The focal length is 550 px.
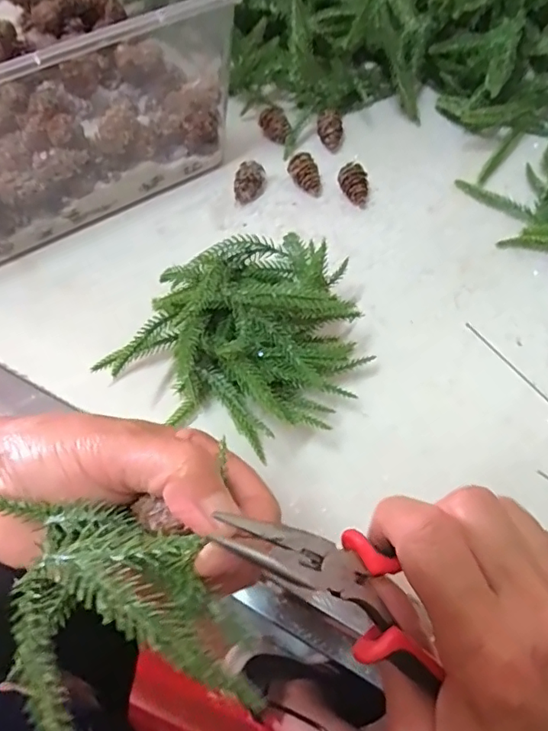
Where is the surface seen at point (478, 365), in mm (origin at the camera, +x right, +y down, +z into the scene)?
(139, 0, 374)

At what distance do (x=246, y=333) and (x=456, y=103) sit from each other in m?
0.310

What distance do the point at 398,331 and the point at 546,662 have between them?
0.255m

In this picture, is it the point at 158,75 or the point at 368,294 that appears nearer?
the point at 368,294

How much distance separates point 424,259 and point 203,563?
12.55 inches

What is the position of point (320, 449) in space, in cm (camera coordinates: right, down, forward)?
(3.0, 5.3, 34.6)

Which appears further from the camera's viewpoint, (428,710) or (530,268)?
(530,268)

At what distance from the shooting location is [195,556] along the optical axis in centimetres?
16.5

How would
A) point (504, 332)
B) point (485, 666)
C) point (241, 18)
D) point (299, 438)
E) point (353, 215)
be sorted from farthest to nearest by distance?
point (241, 18) → point (353, 215) → point (504, 332) → point (299, 438) → point (485, 666)

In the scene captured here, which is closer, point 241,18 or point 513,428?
point 513,428

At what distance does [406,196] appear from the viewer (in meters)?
0.453

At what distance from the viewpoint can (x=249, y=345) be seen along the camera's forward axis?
33.1cm

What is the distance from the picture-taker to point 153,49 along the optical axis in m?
0.472

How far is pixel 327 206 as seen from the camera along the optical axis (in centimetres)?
44.8

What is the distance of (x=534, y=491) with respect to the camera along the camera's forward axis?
1.077ft

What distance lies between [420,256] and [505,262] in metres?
0.064

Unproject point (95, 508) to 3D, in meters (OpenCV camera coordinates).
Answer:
(-0.060, 0.048, 0.184)

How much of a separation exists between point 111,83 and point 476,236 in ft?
1.133

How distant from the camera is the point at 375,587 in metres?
0.202

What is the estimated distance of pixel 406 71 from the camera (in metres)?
0.461

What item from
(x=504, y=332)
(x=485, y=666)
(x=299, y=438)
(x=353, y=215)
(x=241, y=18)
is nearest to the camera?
(x=485, y=666)

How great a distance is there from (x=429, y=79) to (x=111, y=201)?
0.324 metres

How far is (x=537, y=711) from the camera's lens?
0.161m
